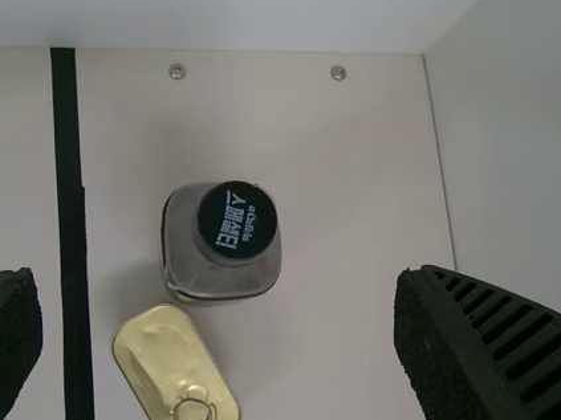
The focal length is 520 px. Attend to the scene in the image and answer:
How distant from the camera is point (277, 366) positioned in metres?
0.394

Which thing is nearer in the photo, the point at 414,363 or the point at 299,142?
the point at 414,363

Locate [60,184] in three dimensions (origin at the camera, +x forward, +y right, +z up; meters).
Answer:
(0.387, -0.166, 0.019)

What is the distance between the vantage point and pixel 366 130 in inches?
18.18

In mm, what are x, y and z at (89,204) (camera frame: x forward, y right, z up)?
(389, -144, 4)

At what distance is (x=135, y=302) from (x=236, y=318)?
0.252ft

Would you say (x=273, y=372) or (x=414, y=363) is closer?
(x=414, y=363)

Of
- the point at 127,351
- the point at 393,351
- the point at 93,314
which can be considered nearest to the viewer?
the point at 127,351

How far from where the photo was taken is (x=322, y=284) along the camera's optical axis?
419 mm

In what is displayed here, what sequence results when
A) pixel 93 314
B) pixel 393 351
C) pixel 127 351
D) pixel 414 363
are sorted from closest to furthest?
pixel 414 363 < pixel 127 351 < pixel 93 314 < pixel 393 351

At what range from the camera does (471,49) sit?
1.414 feet

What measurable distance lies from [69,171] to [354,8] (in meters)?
0.251

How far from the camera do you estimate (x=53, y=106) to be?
1.311 ft

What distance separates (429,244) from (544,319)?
37.1 centimetres

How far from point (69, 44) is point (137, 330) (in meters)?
0.234

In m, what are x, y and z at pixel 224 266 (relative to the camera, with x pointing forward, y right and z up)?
(0.255, -0.027, -0.028)

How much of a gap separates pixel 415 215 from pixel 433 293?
0.363m

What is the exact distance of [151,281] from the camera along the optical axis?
387 millimetres

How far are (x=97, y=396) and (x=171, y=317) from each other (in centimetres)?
8.8

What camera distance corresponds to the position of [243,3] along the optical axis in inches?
15.35

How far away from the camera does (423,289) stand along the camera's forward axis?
0.341 ft

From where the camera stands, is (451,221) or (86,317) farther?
(451,221)

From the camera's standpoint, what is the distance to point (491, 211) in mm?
412
